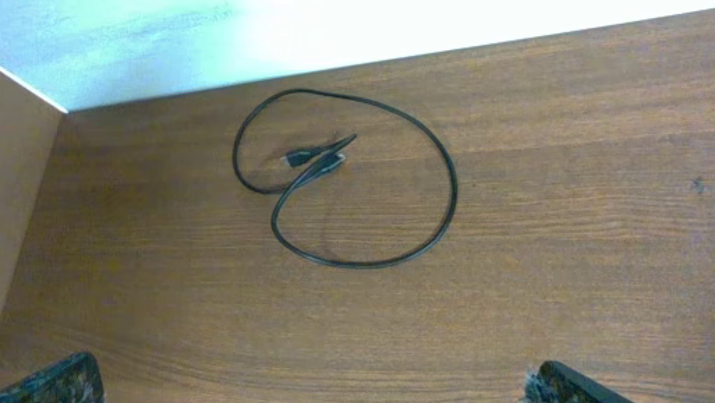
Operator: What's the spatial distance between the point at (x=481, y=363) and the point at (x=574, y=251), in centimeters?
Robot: 14.2 cm.
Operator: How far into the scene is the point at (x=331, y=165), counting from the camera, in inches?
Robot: 22.1 in.
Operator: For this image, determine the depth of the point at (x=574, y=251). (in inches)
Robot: 17.9 in.
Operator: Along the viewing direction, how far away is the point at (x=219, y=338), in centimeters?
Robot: 51.9 cm.
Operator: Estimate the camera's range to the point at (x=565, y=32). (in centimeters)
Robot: 55.1 cm.
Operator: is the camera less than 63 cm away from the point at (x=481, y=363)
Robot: Yes.
